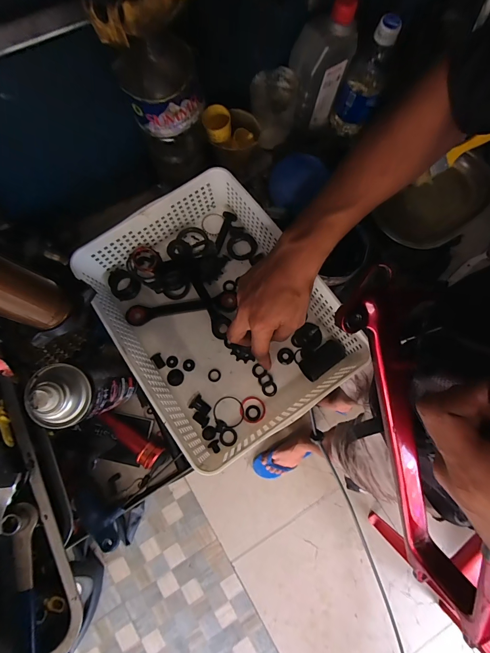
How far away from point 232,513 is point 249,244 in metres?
1.127

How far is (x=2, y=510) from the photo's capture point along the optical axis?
1.079ft

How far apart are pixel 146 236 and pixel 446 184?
50.8 centimetres

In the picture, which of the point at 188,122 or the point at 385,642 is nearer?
the point at 188,122

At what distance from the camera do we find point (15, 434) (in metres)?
0.369

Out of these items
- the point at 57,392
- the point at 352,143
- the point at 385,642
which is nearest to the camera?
the point at 57,392

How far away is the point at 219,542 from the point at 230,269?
3.817 feet

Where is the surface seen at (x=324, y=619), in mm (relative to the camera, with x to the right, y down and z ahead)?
(288, 1058, 1120)

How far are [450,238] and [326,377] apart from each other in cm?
32.1

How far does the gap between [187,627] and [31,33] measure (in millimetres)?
1584

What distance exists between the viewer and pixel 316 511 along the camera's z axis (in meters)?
1.223

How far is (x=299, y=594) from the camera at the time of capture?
1140mm

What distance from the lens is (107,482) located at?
430mm

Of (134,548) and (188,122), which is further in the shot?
(134,548)

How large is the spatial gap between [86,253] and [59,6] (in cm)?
23.5

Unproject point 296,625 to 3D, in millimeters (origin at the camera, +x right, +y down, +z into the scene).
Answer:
(186, 1085, 1124)

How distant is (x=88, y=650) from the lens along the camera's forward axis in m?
1.091

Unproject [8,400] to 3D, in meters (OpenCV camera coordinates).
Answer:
(-0.293, 0.092, 0.385)

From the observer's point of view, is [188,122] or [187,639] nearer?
[188,122]

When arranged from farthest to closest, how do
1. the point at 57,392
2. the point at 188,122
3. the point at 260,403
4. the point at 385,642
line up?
1. the point at 385,642
2. the point at 260,403
3. the point at 188,122
4. the point at 57,392

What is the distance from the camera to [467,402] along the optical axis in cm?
18.0

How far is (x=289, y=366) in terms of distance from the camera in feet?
1.437

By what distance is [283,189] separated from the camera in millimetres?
506
